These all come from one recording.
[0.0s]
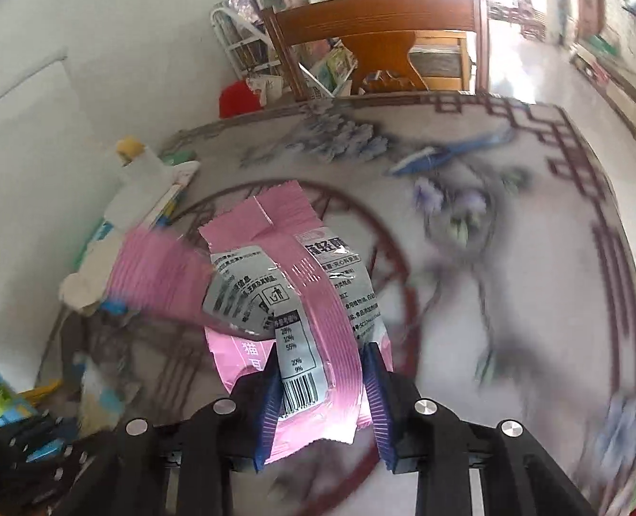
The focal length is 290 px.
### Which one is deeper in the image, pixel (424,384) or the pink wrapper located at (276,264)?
Pixel (424,384).

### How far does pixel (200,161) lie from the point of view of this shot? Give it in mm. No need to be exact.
About 507 millimetres.

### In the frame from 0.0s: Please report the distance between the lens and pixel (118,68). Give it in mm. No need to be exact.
About 483 millimetres.

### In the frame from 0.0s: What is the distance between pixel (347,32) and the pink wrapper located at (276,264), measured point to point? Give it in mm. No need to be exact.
About 516 millimetres.

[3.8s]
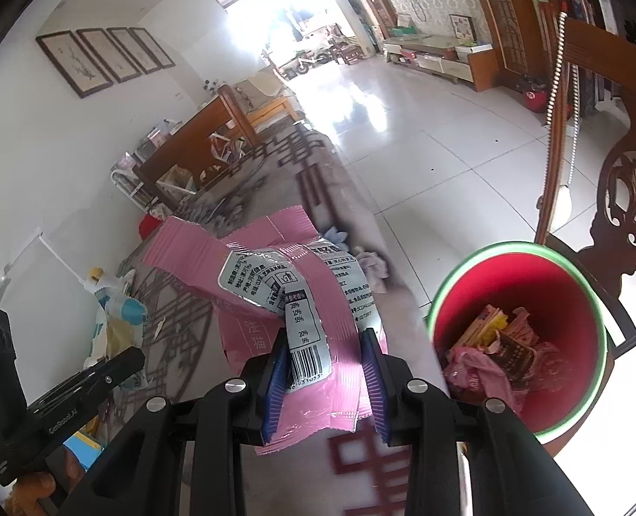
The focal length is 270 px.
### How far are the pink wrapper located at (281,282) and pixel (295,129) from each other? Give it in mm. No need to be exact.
About 615 millimetres.

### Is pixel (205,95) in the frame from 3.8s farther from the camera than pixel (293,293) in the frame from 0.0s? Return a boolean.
True

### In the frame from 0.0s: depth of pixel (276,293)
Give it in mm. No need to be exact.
About 111 millimetres.

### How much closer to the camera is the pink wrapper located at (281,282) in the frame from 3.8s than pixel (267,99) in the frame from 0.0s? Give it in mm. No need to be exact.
757 millimetres.

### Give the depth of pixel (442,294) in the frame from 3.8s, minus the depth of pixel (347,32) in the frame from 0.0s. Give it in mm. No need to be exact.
-129 millimetres.

